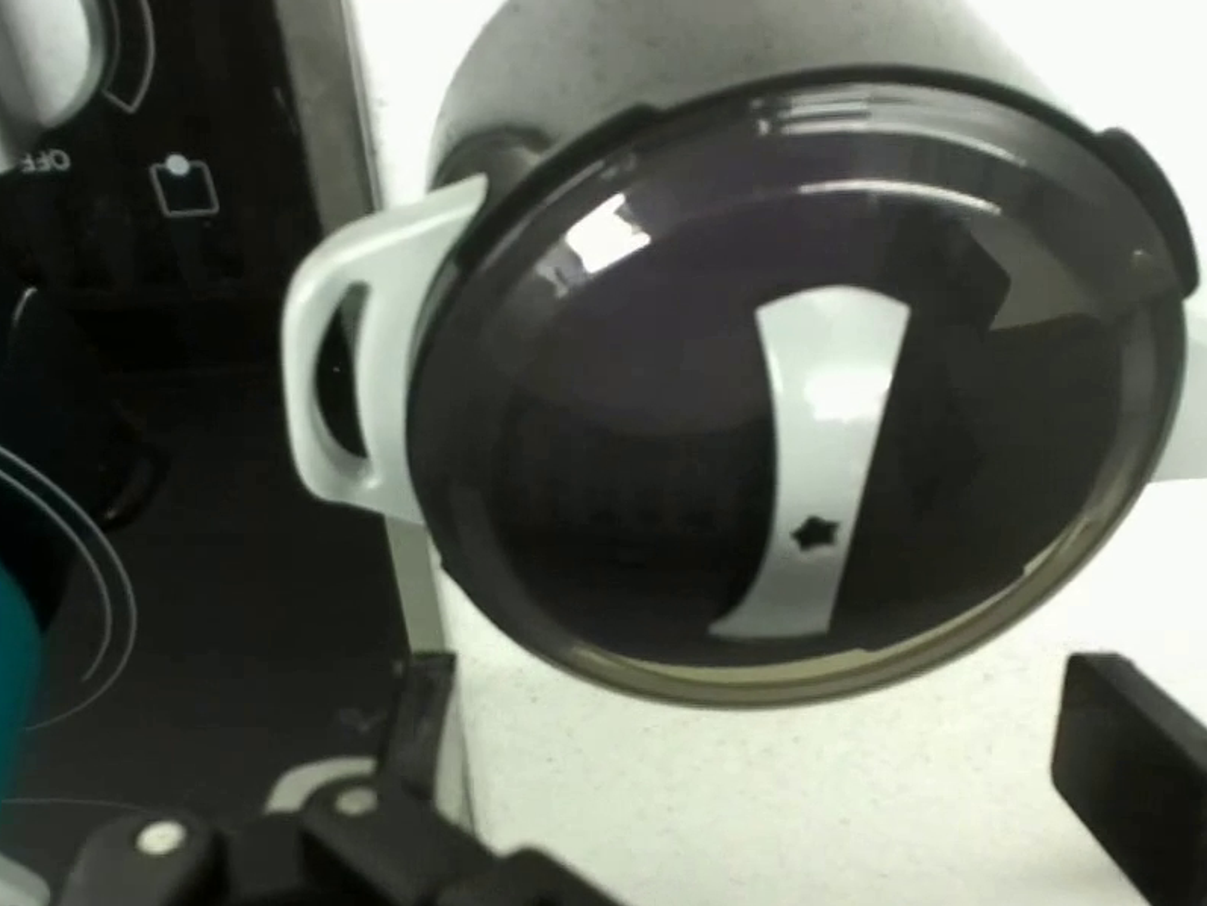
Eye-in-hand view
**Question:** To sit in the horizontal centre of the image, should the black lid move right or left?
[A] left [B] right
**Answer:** [A]

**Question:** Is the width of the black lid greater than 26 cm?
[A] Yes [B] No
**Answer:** [B]

